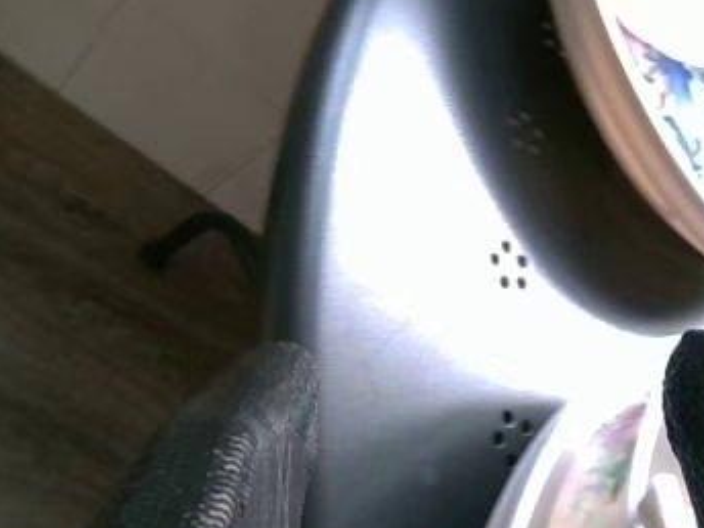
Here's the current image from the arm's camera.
Question: quick q: the surface at 653,64 farther from cam than the surface at 426,414?
Answer: Yep

Question: Looking at this photo, is the surface at 287,320 farther from the camera than the surface at 254,471?
Answer: Yep

Question: Depth comparison between the surface at 121,250 and the surface at 398,461: which is farther?
Answer: The surface at 121,250

Question: Determine whether the surface at 430,93 is positioned at a distance of less than 36 cm from the camera.
Answer: Yep

Question: Quick check: how far is the surface at 426,414 from the surface at 287,320?
Answer: 4.1 cm

